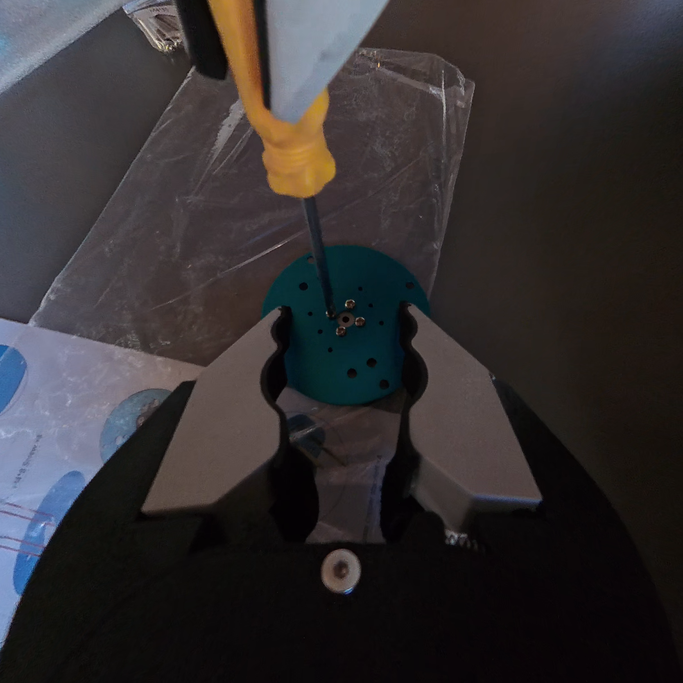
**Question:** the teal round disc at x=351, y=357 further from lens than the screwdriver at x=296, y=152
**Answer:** yep

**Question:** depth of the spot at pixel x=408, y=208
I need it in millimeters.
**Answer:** roughly 179 mm

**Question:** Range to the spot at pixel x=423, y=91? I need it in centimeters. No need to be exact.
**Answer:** roughly 20 cm

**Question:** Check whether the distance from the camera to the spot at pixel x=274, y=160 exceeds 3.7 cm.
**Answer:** yep

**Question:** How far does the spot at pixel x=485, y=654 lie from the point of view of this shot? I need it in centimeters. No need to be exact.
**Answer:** roughly 4 cm

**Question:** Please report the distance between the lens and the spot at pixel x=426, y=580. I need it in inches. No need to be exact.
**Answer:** roughly 2 in

